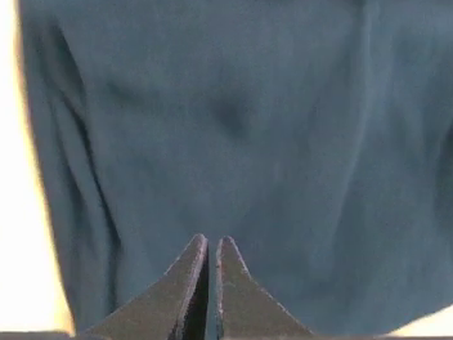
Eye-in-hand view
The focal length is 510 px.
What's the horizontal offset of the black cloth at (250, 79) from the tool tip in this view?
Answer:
Measured sideways from the fingers, the position of the black cloth is 1.4 cm right.
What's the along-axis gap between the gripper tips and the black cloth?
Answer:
Along the tool axis, the black cloth sits beyond the tool tip by 9.8 cm.
